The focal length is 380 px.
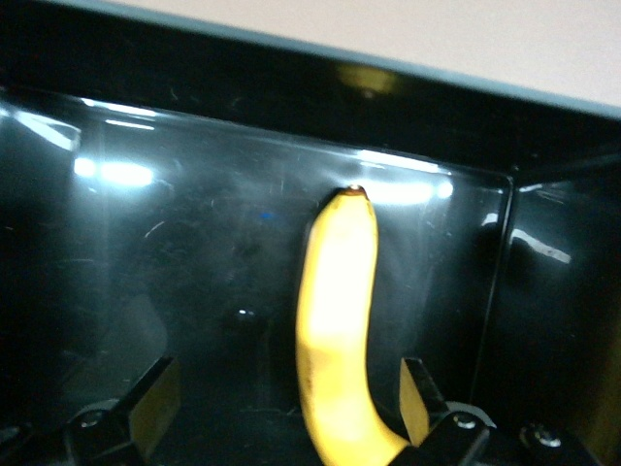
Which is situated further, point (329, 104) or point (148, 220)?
point (148, 220)

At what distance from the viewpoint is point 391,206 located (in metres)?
0.23

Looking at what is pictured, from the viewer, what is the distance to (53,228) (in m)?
0.21

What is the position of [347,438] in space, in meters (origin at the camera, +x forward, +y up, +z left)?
(0.194, -0.105, -0.018)

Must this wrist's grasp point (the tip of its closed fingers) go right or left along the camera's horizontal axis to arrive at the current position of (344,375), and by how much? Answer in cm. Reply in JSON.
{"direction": "right", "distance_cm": 2.6}

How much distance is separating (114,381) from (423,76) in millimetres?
227

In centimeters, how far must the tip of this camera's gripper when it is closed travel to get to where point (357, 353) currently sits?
4.4

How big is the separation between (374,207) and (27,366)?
221mm

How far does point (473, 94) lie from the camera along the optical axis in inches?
5.14

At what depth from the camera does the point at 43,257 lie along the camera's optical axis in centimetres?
21.0

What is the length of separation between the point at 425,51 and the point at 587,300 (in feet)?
0.53

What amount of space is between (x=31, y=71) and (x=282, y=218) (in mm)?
142

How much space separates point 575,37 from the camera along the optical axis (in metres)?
0.23

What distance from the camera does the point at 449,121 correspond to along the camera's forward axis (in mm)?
163

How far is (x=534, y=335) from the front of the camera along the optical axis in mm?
209

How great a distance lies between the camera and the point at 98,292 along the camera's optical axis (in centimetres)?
21.4

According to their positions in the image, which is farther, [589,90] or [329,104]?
[589,90]

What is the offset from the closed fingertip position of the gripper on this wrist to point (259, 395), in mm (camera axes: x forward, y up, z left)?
(64, -34, 23)

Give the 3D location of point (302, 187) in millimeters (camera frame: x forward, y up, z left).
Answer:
(221, 29, 7)

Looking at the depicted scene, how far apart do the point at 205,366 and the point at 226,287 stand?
0.05 meters

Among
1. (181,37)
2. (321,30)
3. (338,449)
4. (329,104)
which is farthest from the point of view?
(321,30)

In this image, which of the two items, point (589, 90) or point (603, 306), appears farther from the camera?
point (589, 90)

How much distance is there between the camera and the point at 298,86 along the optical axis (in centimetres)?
15.0

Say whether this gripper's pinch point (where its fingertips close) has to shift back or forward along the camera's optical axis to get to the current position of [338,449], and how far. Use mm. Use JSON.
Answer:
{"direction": "forward", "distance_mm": 30}

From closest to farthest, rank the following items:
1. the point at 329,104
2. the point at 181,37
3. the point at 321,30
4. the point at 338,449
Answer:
the point at 181,37 < the point at 329,104 < the point at 338,449 < the point at 321,30

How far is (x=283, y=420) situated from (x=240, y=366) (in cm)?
4.4

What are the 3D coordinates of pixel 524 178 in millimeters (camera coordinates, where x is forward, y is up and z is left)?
(224, 35, -126)
